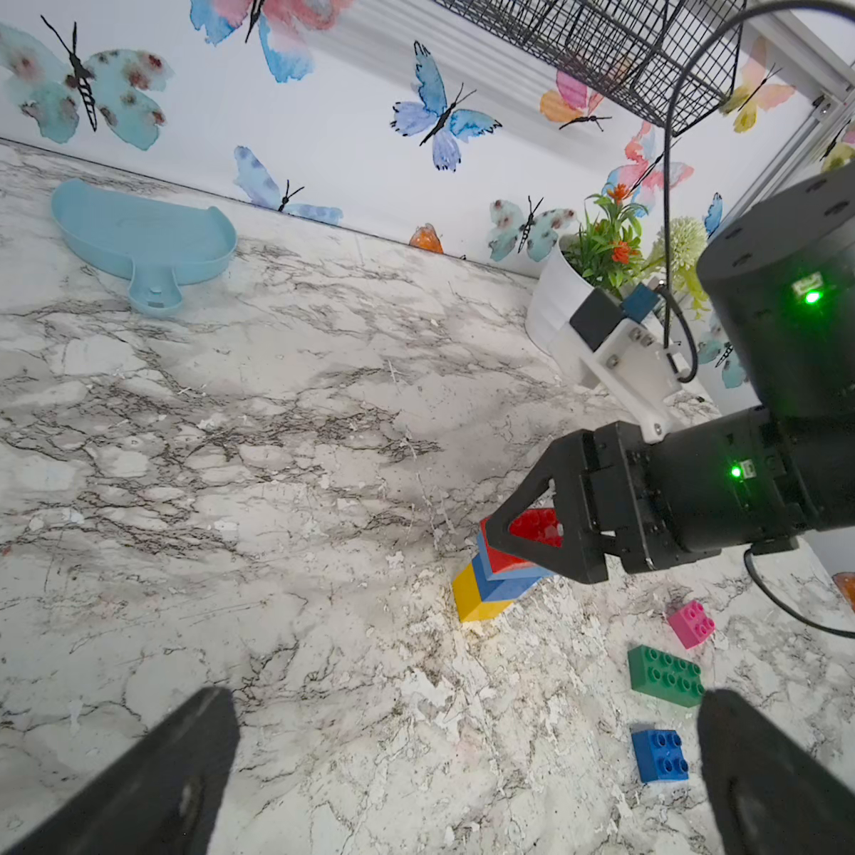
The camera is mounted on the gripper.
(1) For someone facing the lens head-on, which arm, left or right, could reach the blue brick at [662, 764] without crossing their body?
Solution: Left
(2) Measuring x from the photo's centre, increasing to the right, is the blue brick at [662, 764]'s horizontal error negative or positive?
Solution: Positive
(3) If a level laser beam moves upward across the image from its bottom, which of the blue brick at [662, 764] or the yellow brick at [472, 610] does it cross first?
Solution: The blue brick
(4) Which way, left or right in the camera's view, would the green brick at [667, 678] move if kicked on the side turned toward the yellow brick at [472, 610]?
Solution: Right
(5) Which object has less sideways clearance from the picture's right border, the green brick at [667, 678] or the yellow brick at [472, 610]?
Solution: The green brick
